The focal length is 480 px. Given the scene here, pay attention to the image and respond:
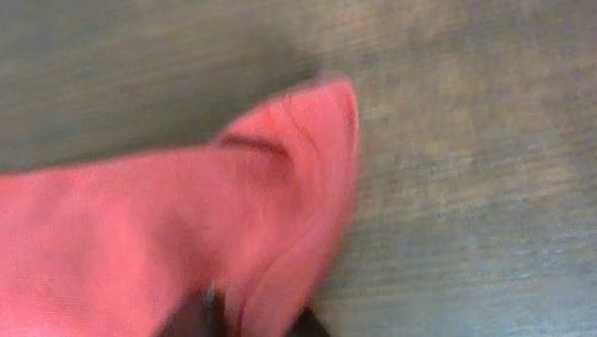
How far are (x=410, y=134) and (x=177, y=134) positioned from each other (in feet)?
0.20

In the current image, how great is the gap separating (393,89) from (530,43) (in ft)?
0.11

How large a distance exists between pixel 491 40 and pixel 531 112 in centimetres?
2.0

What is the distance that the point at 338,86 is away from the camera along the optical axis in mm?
123

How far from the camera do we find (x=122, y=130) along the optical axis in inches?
5.06

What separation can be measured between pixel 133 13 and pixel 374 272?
9.6 centimetres

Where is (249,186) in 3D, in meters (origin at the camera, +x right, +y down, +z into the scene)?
(-0.012, 0.004, 0.117)

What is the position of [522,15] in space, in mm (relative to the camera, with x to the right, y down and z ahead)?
(53, -36, 121)

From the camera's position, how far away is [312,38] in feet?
0.41

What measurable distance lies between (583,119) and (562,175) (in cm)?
1.4

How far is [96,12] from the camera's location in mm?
132

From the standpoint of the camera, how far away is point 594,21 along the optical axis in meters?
0.12

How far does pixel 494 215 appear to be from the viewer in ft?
0.39

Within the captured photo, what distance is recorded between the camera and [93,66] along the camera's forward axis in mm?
131

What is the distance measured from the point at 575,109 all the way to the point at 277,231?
0.246ft

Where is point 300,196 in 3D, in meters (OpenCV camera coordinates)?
(0.000, 0.007, 0.116)

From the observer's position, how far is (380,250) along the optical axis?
0.395 feet

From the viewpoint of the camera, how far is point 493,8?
0.400 ft
